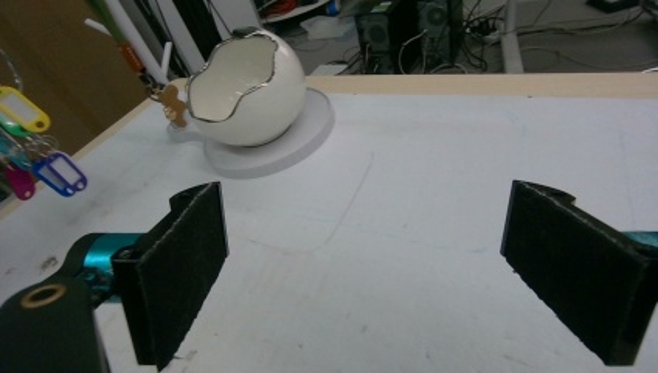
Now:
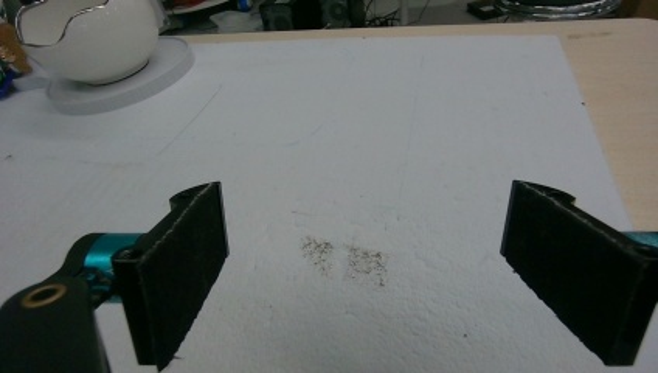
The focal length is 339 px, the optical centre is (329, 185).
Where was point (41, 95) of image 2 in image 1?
[197, 151]
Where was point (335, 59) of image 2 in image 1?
[502, 127]
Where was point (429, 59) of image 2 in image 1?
[633, 136]
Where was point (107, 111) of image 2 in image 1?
[260, 176]
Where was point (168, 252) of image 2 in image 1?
on the gripper
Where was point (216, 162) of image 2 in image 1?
[393, 264]
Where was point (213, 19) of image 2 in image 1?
[303, 25]
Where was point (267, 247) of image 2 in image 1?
out of view
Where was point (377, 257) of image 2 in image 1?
out of view
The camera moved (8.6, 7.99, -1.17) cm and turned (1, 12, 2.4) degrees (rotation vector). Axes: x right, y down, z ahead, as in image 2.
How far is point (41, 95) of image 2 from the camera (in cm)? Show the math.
Same point in image 1: (197, 151)
Lens distortion: small
Corrected for the turn = (197, 151) rotated by (-1, -12, -2.4) degrees = (105, 161)
Parallax in y = 161 - 95 = 66 px
Pixels from centre = 161 - 185 = -24 px
Depth = (focal length * move down - pixels from centre * move ahead) / parallax = (339 * 7.99 - (-24) * (-1.17)) / 66 = (2708.61 - 28.08) / 66 = 2680.53 / 66 = 40.6 cm
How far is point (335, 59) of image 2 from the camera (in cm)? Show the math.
Same point in image 1: (502, 127)
Lens distortion: small
Corrected for the turn = (502, 127) rotated by (-1, -12, -2.4) degrees = (418, 132)
Parallax in x = 418 - 335 = 83 px
Pixels from centre = 418 - 329 = 89 px
Depth = (focal length * move right - pixels from centre * move ahead) / parallax = (339 * 8.6 - 89 * (-1.17)) / 83 = (2915.4 - (-104.13)) / 83 = 3019.53 / 83 = 36.4 cm
